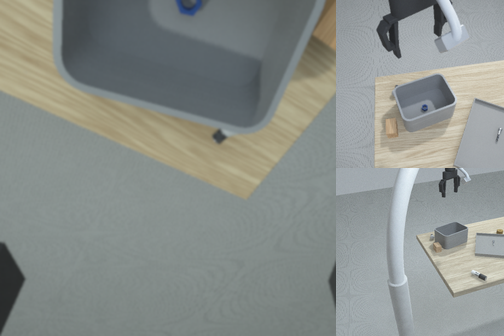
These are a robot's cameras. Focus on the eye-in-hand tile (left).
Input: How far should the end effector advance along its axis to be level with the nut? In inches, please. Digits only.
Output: 10.4
